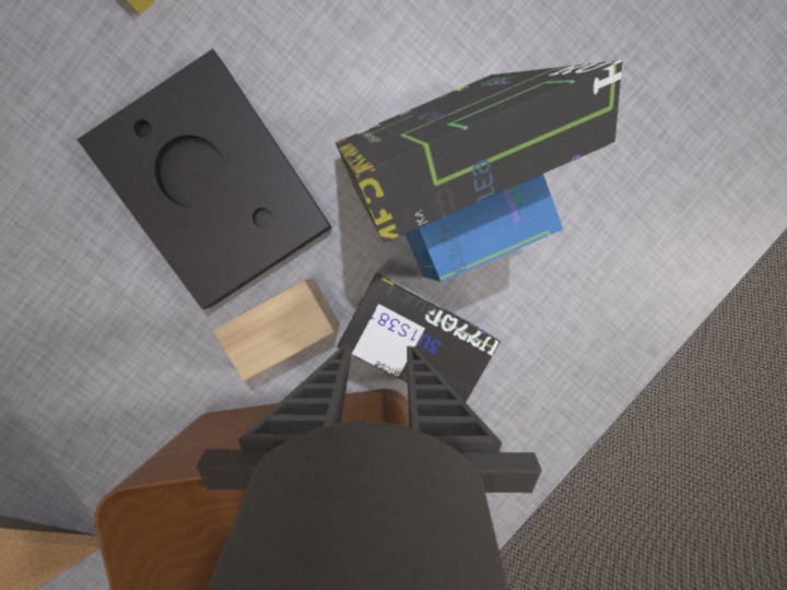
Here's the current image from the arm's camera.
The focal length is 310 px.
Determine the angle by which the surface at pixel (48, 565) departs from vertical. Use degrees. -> ~54°.
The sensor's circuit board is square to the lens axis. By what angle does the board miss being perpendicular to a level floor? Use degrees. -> ~84°.
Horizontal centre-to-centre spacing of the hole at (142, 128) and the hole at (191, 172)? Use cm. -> ~4 cm.
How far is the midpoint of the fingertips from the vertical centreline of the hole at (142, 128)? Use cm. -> ~18 cm.
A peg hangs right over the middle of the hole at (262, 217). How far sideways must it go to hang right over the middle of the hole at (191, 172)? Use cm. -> ~5 cm.
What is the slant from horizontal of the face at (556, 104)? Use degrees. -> ~29°.
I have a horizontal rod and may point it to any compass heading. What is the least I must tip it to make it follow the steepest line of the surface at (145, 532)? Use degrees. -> ~90°.
